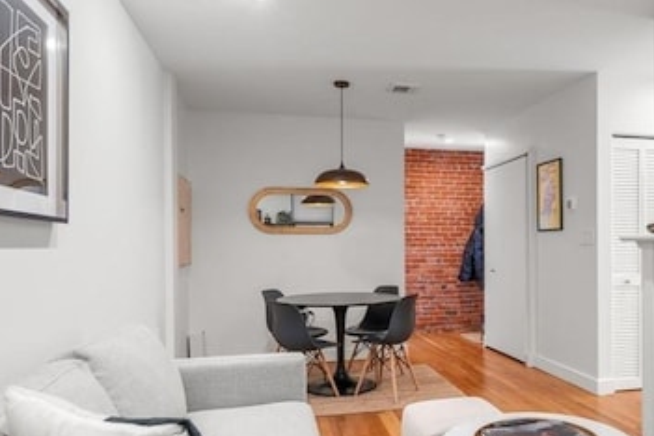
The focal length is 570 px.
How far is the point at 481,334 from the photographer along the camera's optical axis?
7.17 m

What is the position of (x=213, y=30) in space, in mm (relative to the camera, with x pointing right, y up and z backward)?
(-662, 1147, -3767)

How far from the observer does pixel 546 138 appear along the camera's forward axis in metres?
4.93

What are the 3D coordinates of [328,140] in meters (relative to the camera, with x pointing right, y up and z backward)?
(0.06, 0.78, -5.96)

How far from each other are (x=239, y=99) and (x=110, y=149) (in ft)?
8.02

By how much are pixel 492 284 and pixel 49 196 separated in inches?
192

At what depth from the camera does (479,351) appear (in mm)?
6027

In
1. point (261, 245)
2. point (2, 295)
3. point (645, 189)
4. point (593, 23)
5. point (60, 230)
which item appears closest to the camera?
point (2, 295)

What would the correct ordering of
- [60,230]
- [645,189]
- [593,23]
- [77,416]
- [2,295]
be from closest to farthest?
[77,416] → [2,295] → [60,230] → [593,23] → [645,189]

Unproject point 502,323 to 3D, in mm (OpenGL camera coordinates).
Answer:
(1876, -1124, -5782)

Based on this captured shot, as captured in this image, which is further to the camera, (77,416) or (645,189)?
(645,189)

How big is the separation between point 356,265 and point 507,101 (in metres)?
2.23

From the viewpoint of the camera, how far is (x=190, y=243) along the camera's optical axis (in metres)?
5.77

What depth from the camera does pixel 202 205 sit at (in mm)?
5857

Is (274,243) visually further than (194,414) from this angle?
Yes

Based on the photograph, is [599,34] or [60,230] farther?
[599,34]

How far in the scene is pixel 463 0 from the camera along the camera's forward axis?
308 centimetres

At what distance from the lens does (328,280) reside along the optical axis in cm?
593

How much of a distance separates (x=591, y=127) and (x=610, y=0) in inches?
54.5

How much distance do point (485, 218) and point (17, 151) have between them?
5261 millimetres

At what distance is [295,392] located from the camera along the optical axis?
2710mm

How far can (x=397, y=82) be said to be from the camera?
181 inches

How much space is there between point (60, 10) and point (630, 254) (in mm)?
3938
